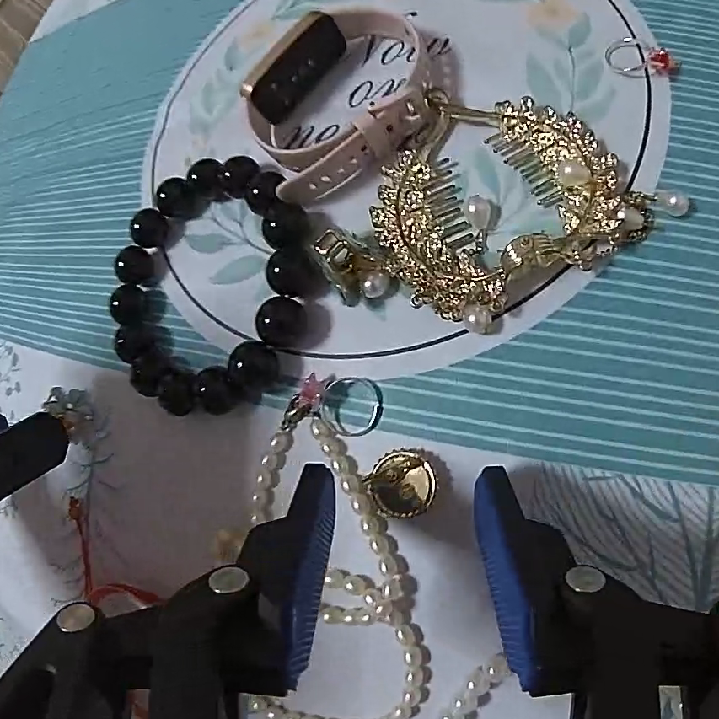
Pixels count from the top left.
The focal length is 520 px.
The real-world width of the gold round earring at pixel x=405, y=484 is close to 0.019 m.
The gold round earring at pixel x=405, y=484 lies at roughly 0.139 m from the camera.
As far as I can tell, the pink watch at pixel x=327, y=98 is 0.172 m from the camera.
